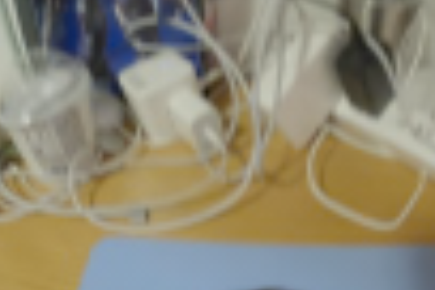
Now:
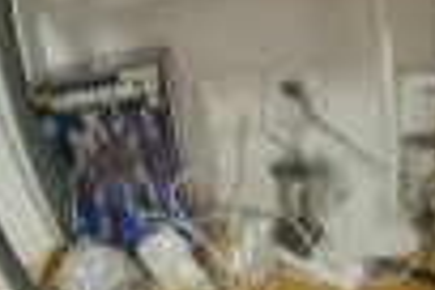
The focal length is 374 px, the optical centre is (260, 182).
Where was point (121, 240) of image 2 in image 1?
[103, 73]
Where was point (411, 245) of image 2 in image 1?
out of view
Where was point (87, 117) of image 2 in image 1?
out of view
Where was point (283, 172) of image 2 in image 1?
out of view
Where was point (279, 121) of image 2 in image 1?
out of view
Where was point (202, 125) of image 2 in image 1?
out of view
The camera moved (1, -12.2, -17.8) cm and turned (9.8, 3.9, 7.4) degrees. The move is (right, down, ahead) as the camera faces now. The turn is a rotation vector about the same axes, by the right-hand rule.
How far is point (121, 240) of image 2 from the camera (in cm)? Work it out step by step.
In image 1: (103, 73)
Lens distortion: too large to triangulate
Depth ≈ 54.6 cm
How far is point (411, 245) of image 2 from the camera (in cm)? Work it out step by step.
In image 1: out of view, so can't triangulate
Depth ≈ 53.4 cm
